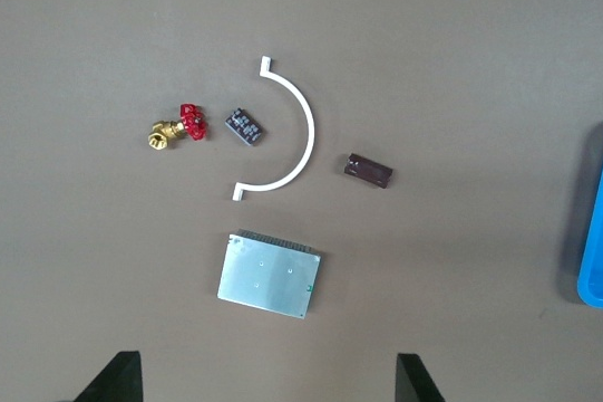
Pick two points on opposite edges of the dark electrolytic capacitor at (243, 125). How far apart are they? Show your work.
Physical size ≈ 4.9 cm
Edges: (231, 113), (257, 139)
Apparent size = √((257 − 231)² + (139 − 113)²) = 37 px
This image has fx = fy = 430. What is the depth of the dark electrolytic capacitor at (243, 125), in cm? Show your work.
Depth = focal length × physical size ÷ apparent size = 430 × 4.9 ÷ 37 = 56.9 cm
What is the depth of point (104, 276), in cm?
66.5
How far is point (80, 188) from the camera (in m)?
0.637
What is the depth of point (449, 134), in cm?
59.3
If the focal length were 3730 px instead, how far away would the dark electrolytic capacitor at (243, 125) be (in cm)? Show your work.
Depth = focal length × physical size ÷ apparent size = 3730 × 4.9 ÷ 37 = 494.0 cm
